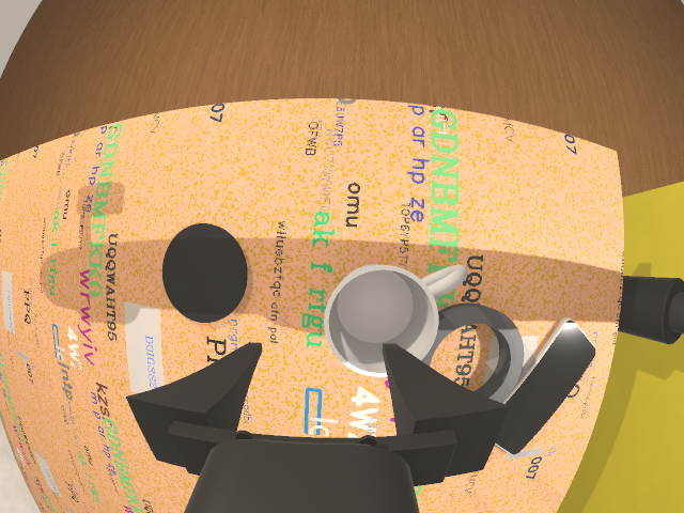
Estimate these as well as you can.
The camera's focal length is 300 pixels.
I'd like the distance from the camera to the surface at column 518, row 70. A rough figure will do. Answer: Approximately 1109 mm.
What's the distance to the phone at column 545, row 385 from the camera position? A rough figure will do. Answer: Its depth is about 235 mm.
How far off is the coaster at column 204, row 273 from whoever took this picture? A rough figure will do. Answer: It's 259 mm away.
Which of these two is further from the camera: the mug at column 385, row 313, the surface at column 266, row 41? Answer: The surface at column 266, row 41 lies farther out.
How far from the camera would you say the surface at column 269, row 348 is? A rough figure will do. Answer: It's about 259 mm away.
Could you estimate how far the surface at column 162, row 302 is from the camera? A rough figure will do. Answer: Roughly 266 mm from the viewpoint.
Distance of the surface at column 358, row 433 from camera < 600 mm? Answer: Yes.
